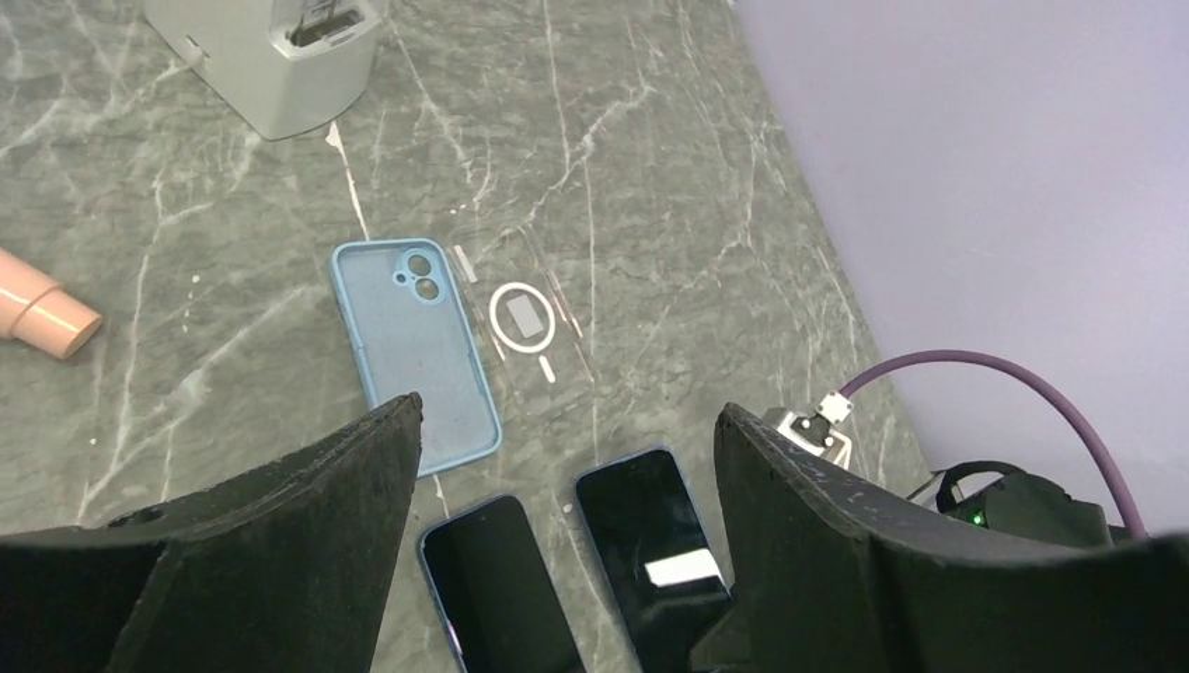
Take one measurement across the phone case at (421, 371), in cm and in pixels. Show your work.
True span ≈ 15.4 cm
Edge pixels: (380, 242), (451, 466)
Apparent span = √((451 − 380)² + (466 − 242)²) = 235 px
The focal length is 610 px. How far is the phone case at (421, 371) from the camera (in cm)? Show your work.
Distance from the camera = focal length × true span ÷ apparent span = 610 × 15.4 ÷ 235 = 40.0 cm
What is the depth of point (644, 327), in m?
0.52
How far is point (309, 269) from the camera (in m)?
0.37
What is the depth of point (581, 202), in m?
0.53
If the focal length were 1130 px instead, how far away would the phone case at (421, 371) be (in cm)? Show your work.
Distance from the camera = focal length × true span ÷ apparent span = 1130 × 15.4 ÷ 235 = 74.1 cm
